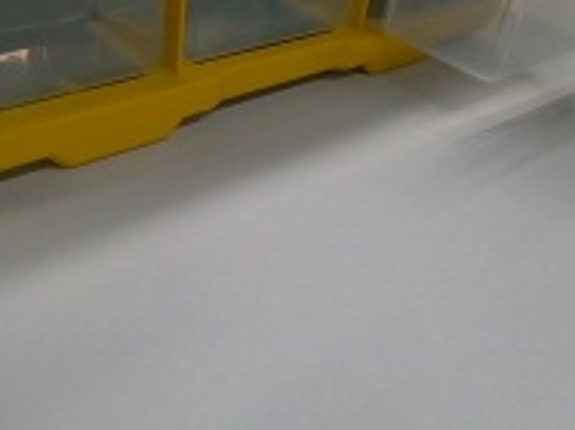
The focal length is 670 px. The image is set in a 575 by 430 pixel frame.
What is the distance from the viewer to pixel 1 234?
8.91 inches

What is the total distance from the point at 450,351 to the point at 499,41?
0.168m

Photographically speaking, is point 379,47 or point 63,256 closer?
point 63,256

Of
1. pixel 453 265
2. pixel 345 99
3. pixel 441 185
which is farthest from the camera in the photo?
pixel 345 99

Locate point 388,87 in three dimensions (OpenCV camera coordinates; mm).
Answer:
(54, -69, 377)

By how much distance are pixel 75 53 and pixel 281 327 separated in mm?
133

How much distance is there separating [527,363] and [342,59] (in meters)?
0.199

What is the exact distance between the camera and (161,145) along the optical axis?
0.291 meters

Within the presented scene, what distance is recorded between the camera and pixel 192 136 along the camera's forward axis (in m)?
0.301

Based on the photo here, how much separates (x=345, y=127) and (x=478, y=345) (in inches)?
5.62

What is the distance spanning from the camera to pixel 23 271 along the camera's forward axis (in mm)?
213

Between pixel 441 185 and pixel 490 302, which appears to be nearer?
pixel 490 302

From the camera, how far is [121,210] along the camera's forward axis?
25.0cm

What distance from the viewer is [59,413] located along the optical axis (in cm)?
17.2

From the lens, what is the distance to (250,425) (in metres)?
0.180

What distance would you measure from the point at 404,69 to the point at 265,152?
0.451 ft

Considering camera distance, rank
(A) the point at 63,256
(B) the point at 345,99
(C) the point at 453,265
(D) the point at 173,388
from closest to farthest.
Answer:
(D) the point at 173,388
(A) the point at 63,256
(C) the point at 453,265
(B) the point at 345,99

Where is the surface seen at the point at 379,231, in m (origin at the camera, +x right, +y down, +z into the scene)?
(0.035, 0.007, 0.265)

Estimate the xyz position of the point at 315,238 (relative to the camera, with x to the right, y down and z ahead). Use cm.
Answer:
(1.0, 0.9, 25.6)

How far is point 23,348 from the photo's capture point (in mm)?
187

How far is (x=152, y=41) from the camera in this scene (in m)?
0.280

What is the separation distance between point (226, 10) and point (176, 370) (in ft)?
0.578

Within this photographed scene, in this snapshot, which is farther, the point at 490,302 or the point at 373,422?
the point at 490,302
